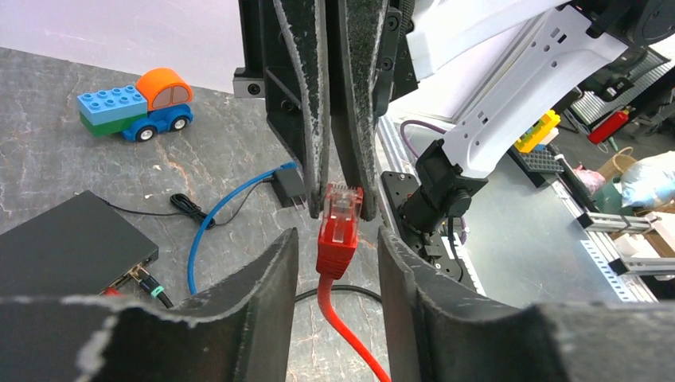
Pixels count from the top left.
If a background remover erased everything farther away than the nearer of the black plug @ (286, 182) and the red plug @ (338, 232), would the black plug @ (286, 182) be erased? yes
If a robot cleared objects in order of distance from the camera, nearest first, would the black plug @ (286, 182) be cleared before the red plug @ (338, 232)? no
